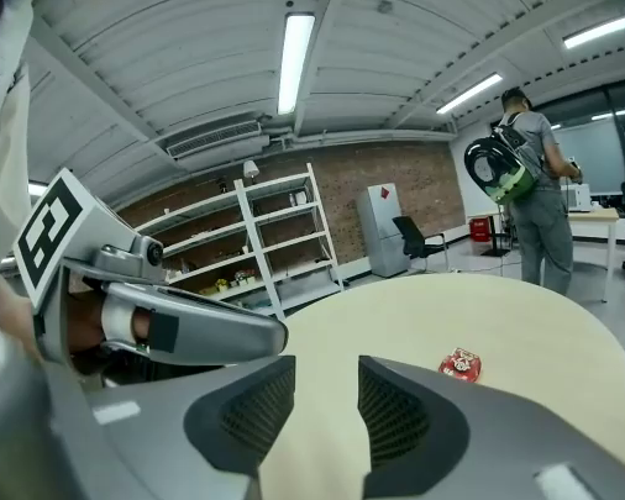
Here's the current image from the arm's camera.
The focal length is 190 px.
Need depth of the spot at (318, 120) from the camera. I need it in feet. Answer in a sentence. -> Along the camera's viewing axis, the spot at (318, 120) is 9.5 feet out.
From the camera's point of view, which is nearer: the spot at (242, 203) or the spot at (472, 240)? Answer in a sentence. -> Of the spot at (242, 203) and the spot at (472, 240), the camera is closer to the spot at (242, 203).
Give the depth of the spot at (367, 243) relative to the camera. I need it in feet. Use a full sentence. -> The distance between the camera and the spot at (367, 243) comes out to 10.8 feet.
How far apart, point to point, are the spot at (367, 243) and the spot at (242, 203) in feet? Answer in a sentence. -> A straight line from the spot at (367, 243) to the spot at (242, 203) would be 7.1 feet long.
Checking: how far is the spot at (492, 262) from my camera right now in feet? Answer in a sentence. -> From the viewpoint of this photo, the spot at (492, 262) is 7.0 feet away.
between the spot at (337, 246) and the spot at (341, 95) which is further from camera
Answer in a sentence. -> Of the pair the spot at (337, 246) and the spot at (341, 95), the one farther out is the spot at (337, 246).
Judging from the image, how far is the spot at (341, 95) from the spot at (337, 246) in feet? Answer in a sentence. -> Measured point to point, the spot at (341, 95) and the spot at (337, 246) are 7.9 feet apart.
